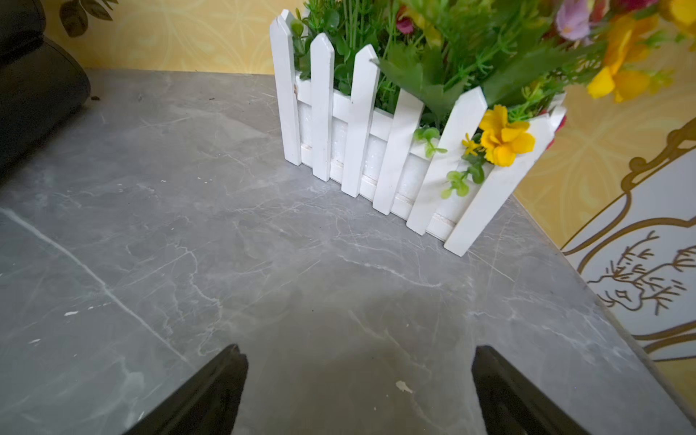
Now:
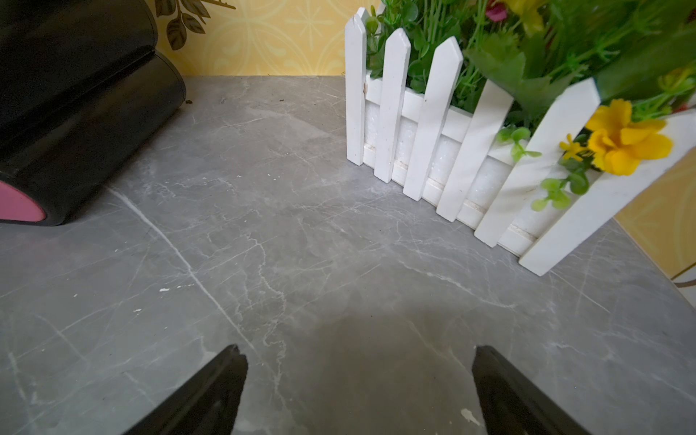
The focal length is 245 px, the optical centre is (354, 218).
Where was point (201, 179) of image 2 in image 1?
[116, 186]
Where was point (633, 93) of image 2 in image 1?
[508, 100]
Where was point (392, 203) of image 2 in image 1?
[332, 201]
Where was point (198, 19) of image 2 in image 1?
[102, 4]
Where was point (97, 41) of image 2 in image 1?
out of view
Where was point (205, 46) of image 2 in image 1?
[113, 35]
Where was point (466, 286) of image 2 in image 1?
[400, 272]
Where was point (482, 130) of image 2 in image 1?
[402, 130]
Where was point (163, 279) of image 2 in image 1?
[69, 301]
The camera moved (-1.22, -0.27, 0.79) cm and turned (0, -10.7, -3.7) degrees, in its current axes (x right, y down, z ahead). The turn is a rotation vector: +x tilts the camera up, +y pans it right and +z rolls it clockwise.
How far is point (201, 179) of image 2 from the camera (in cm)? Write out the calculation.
Match in image 1: (116, 186)
Lens distortion: small
With the camera's turn undone = (116, 186) rotated by (0, 10.7, 3.7) degrees = (194, 179)
Shift in x = 194 - 201 = -7 px, too small to triangulate
Estimated depth ~ 24.4 cm
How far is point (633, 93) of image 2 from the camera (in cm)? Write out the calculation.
Match in image 1: (508, 100)
Lens distortion: small, but non-square pixels can throw off triangulation
Estimated depth ~ 10.6 cm
